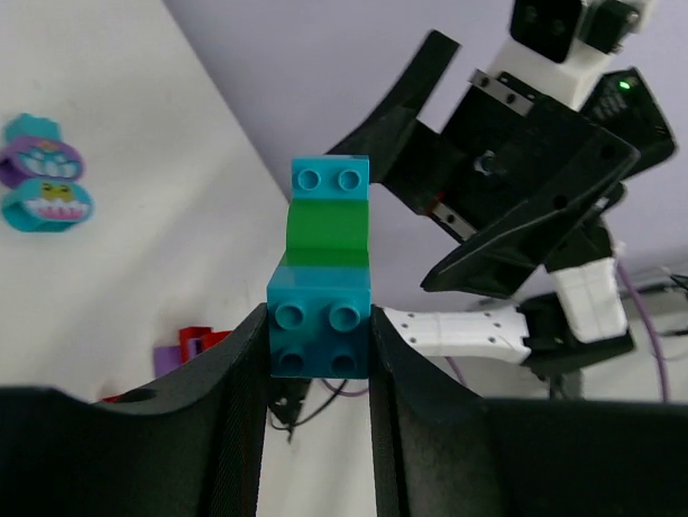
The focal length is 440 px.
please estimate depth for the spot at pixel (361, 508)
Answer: 0.723 metres or so.
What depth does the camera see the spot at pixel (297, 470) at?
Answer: Estimated at 0.607 metres.
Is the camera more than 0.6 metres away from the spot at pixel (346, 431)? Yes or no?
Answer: yes
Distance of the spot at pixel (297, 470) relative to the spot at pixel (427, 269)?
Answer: roughly 0.447 metres
